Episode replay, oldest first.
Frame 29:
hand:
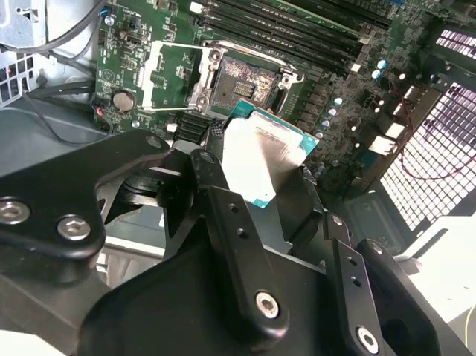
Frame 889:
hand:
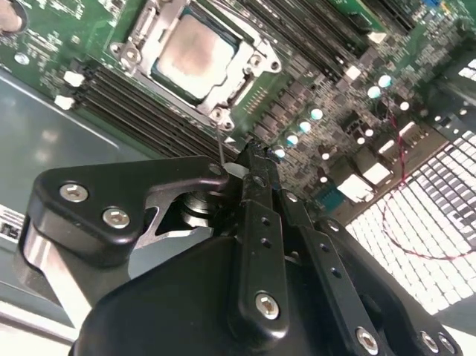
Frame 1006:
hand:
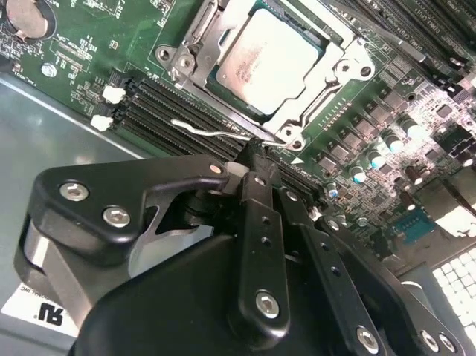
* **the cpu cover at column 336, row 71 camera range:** 15 cm
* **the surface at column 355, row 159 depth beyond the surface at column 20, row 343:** 9 cm
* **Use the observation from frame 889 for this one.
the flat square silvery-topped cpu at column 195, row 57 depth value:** 20 cm
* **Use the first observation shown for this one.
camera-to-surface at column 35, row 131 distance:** 29 cm
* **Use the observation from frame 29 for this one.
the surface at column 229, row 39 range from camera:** 27 cm
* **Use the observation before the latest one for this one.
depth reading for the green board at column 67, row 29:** 20 cm
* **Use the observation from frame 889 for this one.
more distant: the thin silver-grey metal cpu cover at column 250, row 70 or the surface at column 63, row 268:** the thin silver-grey metal cpu cover at column 250, row 70
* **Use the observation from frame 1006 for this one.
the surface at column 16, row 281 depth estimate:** 11 cm
